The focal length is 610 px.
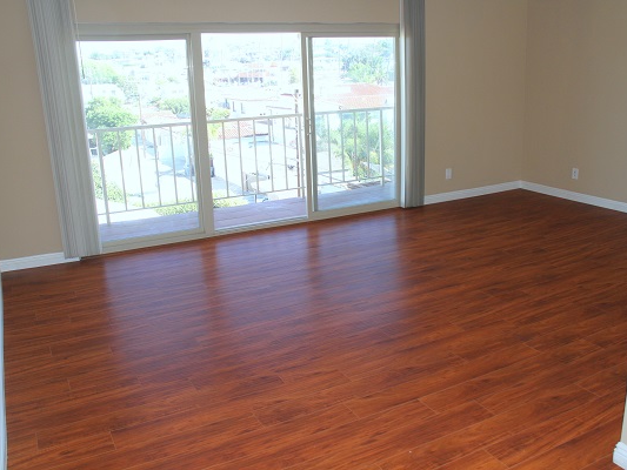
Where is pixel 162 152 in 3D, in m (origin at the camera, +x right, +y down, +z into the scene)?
(-1.42, -0.78, 5.74)

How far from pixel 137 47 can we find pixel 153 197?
1415mm

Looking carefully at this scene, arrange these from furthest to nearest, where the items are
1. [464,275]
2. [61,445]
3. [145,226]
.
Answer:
[145,226] → [464,275] → [61,445]

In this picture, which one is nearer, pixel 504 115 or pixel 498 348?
pixel 498 348

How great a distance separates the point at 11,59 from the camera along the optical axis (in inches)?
186

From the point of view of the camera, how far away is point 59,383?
323cm

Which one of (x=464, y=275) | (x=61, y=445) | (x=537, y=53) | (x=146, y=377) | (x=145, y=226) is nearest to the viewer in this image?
(x=61, y=445)

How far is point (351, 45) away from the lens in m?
6.05

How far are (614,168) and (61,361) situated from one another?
5473 millimetres

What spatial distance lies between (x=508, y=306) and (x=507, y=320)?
0.23m

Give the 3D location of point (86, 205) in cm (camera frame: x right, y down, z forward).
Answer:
(-191, -25, 515)

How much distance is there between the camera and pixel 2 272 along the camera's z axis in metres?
5.00

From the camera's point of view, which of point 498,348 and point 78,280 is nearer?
point 498,348

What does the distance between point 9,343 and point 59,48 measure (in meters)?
2.38

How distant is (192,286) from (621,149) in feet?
14.7

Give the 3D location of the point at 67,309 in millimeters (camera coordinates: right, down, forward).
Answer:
(-1694, 515, 4214)

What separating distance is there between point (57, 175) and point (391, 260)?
2.83m

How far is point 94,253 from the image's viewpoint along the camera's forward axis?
528cm

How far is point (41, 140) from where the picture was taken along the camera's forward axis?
4961 millimetres

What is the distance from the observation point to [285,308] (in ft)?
13.5

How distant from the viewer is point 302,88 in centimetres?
592

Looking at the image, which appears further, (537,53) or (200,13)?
(537,53)

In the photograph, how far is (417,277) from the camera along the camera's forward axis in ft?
15.0
